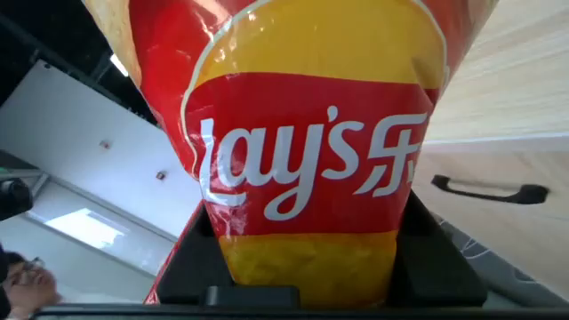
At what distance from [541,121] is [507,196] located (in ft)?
0.287

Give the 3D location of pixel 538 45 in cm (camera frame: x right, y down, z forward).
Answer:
(21.5, -9.8, 24.4)

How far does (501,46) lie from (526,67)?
0.187 ft

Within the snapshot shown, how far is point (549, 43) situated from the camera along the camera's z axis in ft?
0.774

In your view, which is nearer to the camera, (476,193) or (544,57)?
(544,57)

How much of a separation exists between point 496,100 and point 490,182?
7.2cm

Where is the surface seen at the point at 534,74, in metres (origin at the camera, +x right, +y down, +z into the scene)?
(0.201, -0.070, 0.232)

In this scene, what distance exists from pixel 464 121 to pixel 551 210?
9.9cm

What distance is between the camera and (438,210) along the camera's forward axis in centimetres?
46.3

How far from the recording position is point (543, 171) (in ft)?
0.646

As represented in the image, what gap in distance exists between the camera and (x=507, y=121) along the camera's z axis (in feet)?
0.755

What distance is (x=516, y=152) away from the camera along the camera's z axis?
0.207 m

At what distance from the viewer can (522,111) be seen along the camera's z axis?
0.223 meters

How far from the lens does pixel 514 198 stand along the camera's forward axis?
256 millimetres

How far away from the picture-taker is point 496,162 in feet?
0.729

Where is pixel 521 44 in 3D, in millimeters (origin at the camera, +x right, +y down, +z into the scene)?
(217, -108, 264)

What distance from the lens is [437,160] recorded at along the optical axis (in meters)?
0.284

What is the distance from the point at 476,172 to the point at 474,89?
3.48 inches

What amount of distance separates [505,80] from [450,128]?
59mm
